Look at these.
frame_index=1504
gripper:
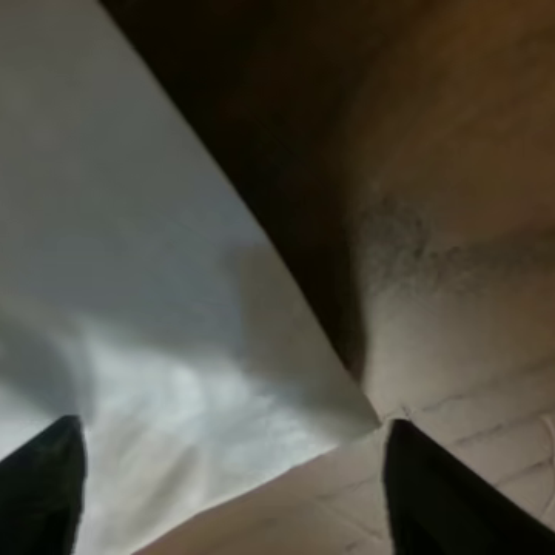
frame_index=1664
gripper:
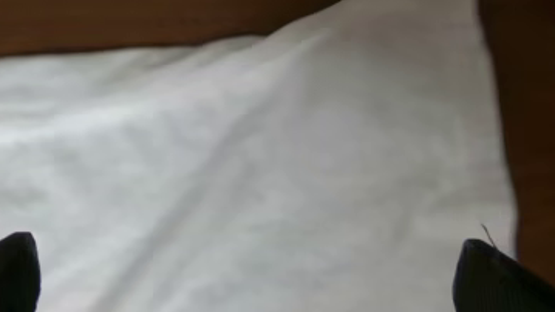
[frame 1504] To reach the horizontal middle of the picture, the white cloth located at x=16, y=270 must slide right.
